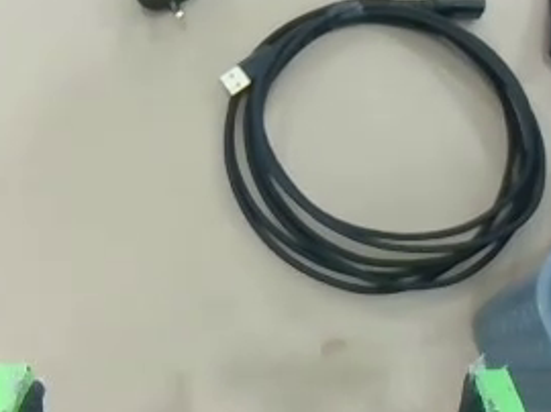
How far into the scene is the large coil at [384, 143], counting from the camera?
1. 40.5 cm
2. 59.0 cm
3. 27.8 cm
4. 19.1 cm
1.
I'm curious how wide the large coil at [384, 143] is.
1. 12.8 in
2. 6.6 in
2.
